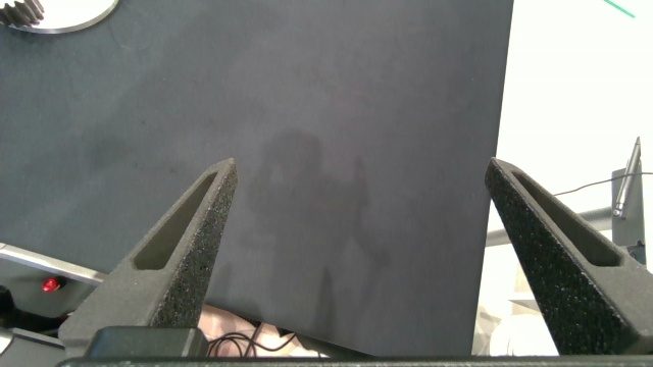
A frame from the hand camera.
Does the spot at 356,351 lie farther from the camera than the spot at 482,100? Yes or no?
no
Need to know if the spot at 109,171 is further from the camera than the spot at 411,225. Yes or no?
no
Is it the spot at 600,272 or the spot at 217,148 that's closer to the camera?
the spot at 600,272
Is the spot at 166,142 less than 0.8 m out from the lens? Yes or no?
yes
